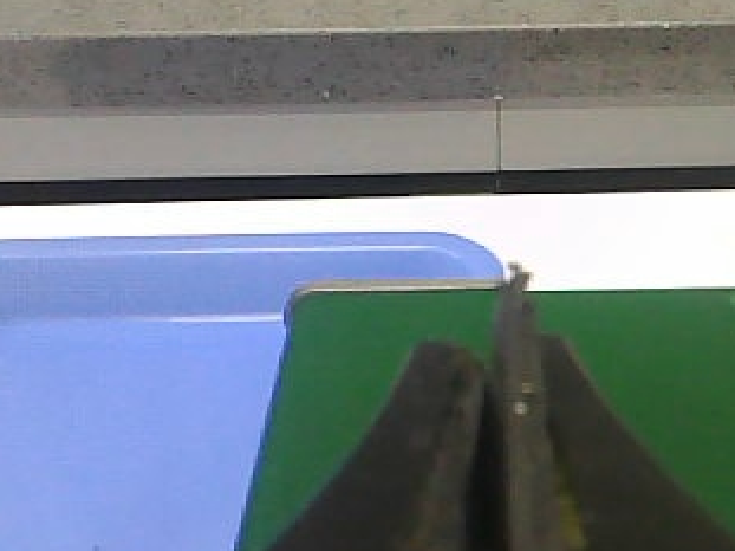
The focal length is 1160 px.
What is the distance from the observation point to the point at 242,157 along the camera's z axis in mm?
607

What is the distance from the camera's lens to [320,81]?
574 millimetres

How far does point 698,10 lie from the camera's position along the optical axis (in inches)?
21.71

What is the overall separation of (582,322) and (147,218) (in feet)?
0.900

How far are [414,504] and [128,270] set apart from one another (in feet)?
1.495

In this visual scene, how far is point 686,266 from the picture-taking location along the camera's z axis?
21.27 inches

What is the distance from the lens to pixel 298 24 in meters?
0.567

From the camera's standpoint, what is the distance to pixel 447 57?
22.10 inches

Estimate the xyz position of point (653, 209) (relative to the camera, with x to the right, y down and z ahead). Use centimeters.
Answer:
(14.6, -3.3, 58.1)

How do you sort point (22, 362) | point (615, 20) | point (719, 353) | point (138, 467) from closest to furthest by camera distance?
point (719, 353) < point (138, 467) < point (22, 362) < point (615, 20)

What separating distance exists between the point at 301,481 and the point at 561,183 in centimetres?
29.4

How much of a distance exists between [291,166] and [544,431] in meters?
0.526

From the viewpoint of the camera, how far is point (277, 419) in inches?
15.13

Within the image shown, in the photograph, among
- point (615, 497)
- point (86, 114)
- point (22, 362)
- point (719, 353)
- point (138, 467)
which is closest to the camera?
point (615, 497)

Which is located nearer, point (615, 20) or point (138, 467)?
point (138, 467)

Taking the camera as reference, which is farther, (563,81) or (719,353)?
(563,81)

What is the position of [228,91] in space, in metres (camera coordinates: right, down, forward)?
(-0.069, -0.092, 0.581)

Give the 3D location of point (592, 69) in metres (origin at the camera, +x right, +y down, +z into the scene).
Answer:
(0.110, -0.101, 0.558)

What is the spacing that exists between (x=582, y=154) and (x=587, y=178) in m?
0.016

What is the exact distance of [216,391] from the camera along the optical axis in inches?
19.30

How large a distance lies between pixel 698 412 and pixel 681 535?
0.306 meters

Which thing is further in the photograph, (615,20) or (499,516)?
(615,20)

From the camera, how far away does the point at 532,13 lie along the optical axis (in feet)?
1.843
